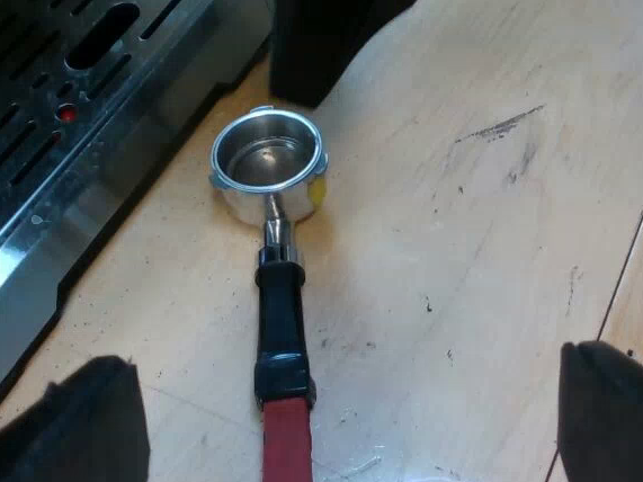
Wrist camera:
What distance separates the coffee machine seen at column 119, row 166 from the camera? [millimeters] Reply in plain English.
Relative to the camera, the coffee machine seen at column 119, row 166 sits at a depth of 355 mm.

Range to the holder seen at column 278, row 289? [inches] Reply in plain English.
The depth of the holder seen at column 278, row 289 is 13.4 in.

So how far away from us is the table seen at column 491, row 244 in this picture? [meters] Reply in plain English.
Measured from the camera, the table seen at column 491, row 244 is 0.373 m away.

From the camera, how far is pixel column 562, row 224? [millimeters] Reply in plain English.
The distance between the lens and pixel column 562, row 224 is 378 mm.

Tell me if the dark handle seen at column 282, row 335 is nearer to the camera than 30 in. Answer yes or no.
yes

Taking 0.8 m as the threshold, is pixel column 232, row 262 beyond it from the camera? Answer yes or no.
no

